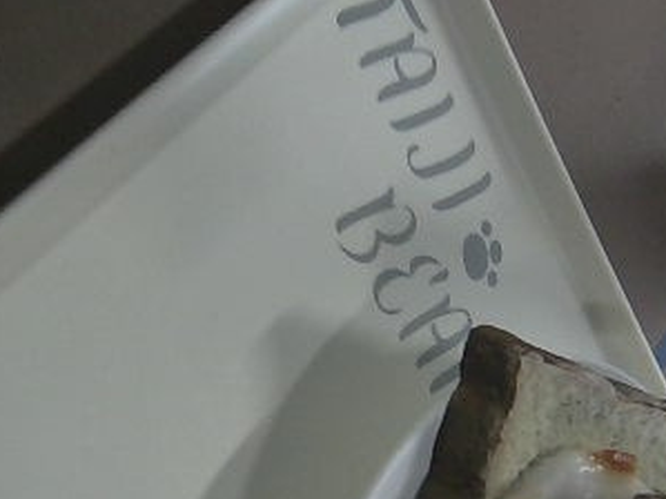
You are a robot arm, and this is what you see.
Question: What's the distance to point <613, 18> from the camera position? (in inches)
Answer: roughly 15.3 in

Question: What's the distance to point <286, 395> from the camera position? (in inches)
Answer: roughly 10.9 in

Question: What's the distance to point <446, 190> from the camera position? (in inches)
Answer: roughly 12.7 in

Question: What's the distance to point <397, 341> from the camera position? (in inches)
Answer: roughly 12.0 in

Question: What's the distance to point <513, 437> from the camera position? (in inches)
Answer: roughly 10.0 in

